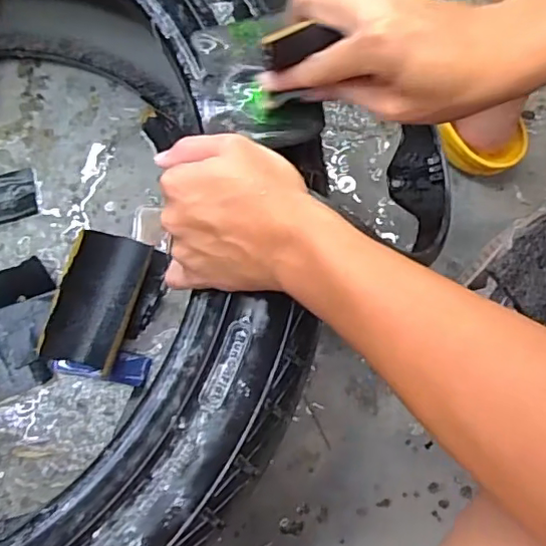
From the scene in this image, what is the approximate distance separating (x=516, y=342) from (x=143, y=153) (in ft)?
1.70

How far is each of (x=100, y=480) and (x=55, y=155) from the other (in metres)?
0.43

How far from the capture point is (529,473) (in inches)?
7.84

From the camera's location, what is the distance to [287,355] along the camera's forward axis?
36.7 cm

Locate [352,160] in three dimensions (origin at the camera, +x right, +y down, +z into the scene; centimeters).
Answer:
(9.1, -13.0, 63.9)

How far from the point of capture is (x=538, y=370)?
0.21 metres

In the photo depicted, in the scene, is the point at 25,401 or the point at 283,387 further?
the point at 25,401

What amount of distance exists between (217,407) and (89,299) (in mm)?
286

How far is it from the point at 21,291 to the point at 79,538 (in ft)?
1.13

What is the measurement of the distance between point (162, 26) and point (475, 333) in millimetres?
333

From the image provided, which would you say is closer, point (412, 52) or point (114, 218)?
point (412, 52)

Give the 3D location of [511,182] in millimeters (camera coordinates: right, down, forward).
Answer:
(274, -105, 651)

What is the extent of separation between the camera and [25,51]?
0.64 m

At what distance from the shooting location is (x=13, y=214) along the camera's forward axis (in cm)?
62.7

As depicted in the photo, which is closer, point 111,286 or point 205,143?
point 205,143

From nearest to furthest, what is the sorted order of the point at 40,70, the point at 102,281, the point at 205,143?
1. the point at 205,143
2. the point at 102,281
3. the point at 40,70

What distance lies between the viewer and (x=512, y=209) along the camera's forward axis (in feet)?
2.12

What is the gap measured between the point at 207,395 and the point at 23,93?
0.50 metres

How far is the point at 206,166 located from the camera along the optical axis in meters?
0.32

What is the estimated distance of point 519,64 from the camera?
293 millimetres

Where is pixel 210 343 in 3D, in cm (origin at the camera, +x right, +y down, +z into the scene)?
(-4.0, 4.4, 35.6)

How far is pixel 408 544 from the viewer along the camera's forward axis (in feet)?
1.90

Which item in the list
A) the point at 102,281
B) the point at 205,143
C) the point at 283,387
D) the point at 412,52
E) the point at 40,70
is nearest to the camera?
the point at 412,52
